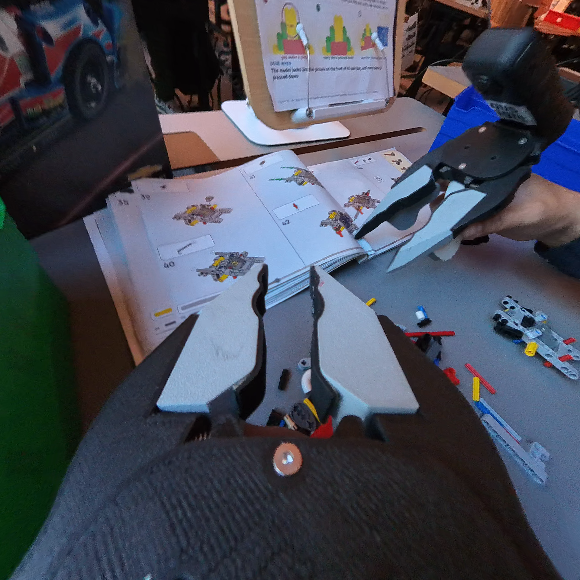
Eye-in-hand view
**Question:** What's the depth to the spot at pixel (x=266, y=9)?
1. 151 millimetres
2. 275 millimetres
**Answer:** 2

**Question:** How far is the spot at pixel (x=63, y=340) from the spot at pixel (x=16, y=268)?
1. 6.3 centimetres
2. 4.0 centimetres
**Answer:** 1

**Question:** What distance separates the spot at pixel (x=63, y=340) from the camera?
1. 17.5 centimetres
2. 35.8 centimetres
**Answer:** 1

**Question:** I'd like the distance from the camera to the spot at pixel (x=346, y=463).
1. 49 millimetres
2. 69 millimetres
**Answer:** 1

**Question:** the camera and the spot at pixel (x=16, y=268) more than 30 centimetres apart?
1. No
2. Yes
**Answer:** 1

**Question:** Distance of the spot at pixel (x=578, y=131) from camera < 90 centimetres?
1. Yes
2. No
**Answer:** 1

